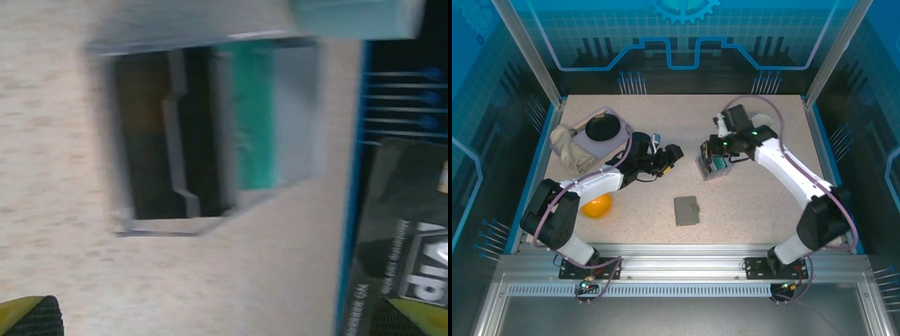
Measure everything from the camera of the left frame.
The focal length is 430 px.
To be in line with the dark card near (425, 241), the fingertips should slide 7.4cm to the right.
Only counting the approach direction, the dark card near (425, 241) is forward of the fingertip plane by 5.5cm.
